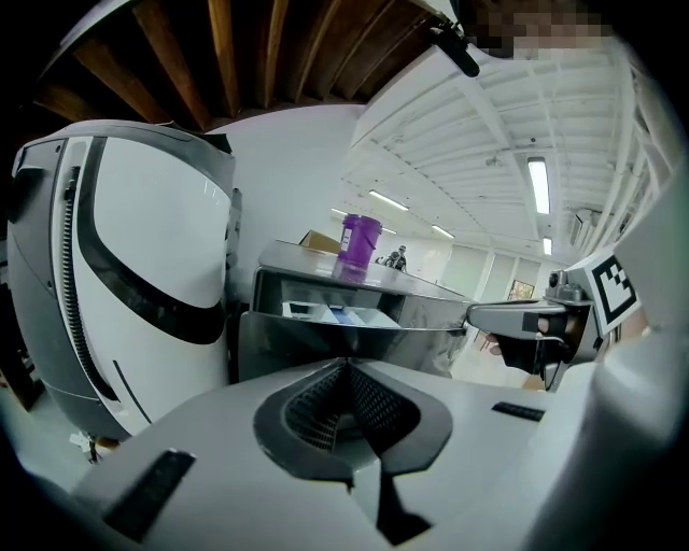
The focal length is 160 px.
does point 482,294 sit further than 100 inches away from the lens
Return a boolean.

True

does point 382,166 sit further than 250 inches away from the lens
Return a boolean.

False

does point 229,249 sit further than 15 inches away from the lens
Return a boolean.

True

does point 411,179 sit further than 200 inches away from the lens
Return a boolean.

False

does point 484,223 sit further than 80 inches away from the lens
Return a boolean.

True

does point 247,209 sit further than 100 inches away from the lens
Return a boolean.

False

